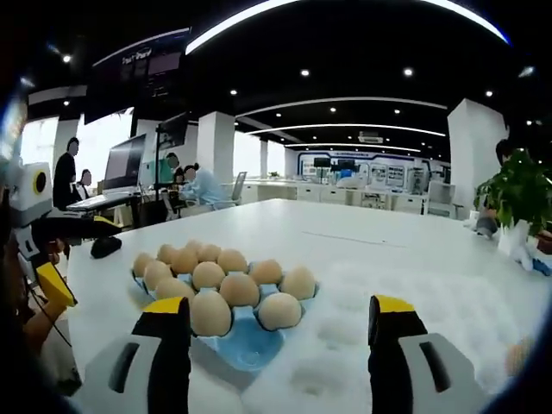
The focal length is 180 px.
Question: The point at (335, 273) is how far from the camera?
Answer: around 10.2 inches

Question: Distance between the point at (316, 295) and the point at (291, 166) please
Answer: around 193.2 inches

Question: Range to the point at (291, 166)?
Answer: around 192.8 inches

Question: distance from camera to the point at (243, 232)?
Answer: around 19.5 inches

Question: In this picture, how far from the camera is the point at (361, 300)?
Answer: around 7.3 inches

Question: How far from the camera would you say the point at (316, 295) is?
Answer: around 8.1 inches

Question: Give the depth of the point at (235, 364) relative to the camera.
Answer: around 4.0 inches

